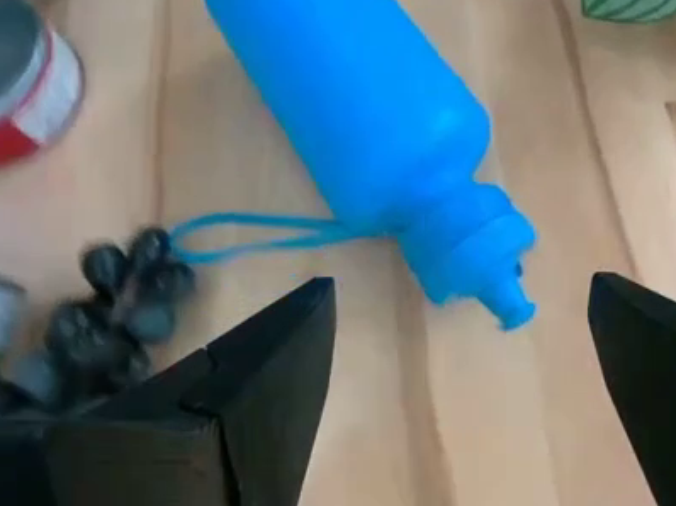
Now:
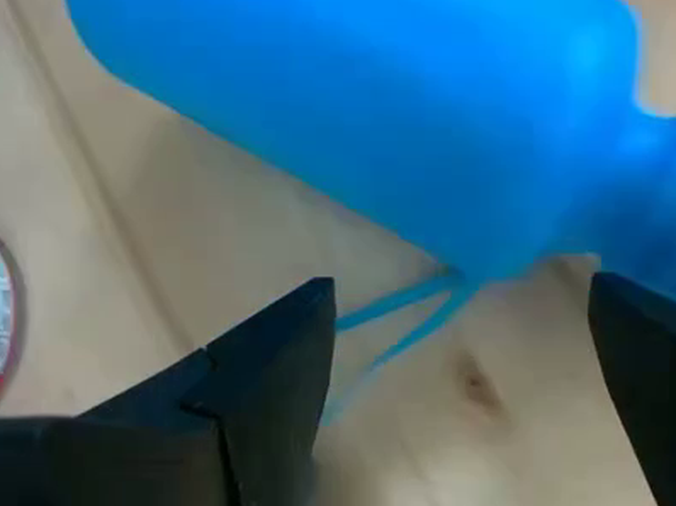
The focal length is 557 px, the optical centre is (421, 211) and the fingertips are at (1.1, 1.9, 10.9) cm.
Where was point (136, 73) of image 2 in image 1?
[225, 26]
